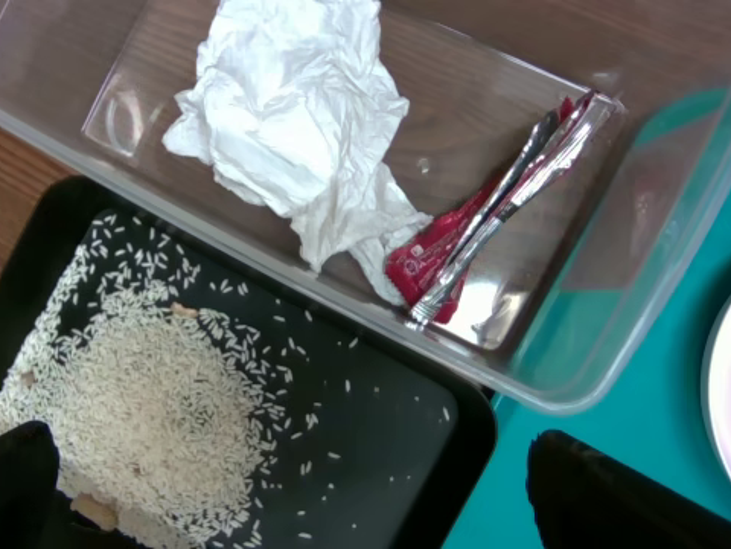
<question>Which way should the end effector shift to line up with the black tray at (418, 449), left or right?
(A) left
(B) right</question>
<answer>(B) right</answer>
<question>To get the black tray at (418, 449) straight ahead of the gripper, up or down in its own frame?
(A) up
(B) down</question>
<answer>(B) down</answer>
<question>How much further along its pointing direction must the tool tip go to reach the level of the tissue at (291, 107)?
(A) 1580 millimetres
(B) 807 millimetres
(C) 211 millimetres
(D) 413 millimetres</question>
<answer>(C) 211 millimetres</answer>
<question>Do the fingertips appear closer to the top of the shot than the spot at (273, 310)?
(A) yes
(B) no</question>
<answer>(B) no</answer>
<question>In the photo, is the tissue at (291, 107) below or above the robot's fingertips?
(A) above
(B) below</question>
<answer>(A) above</answer>
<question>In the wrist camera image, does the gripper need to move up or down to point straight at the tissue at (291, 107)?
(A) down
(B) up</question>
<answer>(B) up</answer>
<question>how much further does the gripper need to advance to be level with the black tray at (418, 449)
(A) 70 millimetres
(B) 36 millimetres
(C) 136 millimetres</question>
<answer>(C) 136 millimetres</answer>
